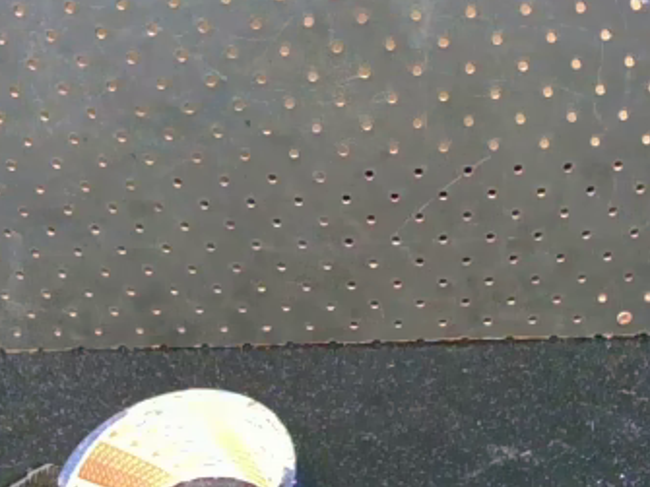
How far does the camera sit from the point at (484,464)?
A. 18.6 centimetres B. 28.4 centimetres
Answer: B
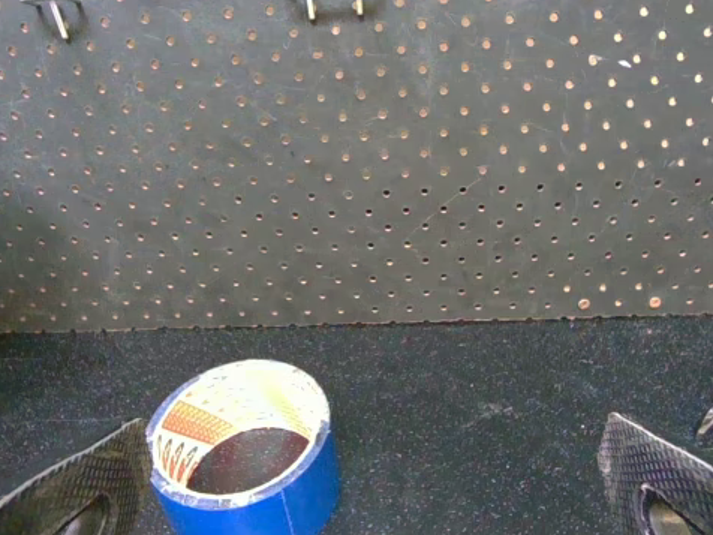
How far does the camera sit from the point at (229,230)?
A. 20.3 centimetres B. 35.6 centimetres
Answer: B
